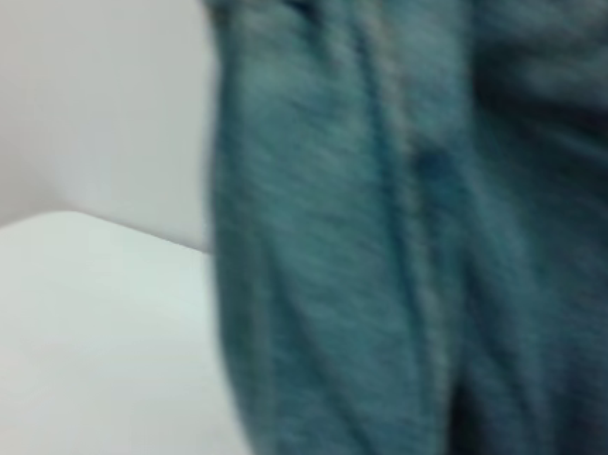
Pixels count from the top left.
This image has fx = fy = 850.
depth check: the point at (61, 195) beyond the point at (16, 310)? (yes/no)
Yes

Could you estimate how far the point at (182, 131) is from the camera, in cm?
54.9

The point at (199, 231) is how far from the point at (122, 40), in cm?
13.4

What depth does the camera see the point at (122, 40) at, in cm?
54.7

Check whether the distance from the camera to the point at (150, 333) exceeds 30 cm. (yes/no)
Yes

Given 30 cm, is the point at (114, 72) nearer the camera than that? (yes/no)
No

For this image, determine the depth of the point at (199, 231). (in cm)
57.5

